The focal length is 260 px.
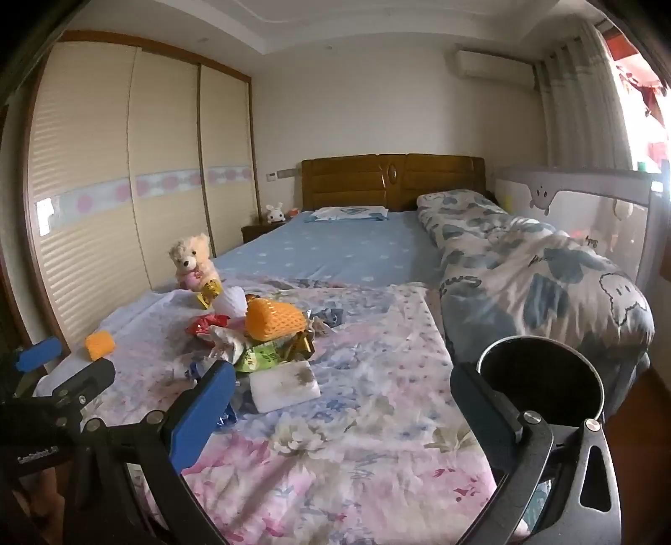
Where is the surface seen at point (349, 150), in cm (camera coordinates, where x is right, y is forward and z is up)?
(8.2, 228.7, 134.1)

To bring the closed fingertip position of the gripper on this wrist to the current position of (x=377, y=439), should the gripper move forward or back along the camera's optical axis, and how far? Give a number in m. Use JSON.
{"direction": "forward", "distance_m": 0.105}

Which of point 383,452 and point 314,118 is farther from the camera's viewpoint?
point 314,118

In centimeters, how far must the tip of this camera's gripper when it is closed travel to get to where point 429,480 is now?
16.8

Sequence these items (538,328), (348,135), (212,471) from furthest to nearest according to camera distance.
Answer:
(348,135) → (538,328) → (212,471)

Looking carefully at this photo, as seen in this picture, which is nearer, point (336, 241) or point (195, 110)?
point (336, 241)

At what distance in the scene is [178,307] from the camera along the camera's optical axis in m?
0.589

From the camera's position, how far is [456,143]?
200.0cm

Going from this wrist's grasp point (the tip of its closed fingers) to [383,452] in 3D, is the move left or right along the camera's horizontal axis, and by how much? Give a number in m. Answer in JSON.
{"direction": "right", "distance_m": 0.041}

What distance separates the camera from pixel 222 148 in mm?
2028

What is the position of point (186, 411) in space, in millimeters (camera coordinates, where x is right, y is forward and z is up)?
(-52, 68, -41)

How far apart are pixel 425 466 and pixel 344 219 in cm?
201.4

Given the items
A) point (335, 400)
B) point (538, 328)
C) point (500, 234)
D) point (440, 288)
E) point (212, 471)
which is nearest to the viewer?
point (212, 471)

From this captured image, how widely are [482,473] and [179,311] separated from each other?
2.230 ft

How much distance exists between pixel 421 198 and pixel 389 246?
1098 millimetres

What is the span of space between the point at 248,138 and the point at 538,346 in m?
3.024

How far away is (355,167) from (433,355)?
230.2 centimetres

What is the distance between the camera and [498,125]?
179.8 cm

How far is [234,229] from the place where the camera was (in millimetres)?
2385

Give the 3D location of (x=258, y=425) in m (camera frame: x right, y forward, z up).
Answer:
(-0.096, 0.258, -0.160)

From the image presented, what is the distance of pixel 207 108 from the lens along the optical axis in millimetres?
1688

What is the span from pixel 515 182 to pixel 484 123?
0.913 m

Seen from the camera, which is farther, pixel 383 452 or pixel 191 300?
pixel 191 300

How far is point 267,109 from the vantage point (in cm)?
227.5

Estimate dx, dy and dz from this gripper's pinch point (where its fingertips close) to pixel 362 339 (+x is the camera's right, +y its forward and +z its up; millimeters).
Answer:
(33, 285, -48)

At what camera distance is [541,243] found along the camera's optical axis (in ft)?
2.171

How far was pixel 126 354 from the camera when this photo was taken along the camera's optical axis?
38.8 centimetres
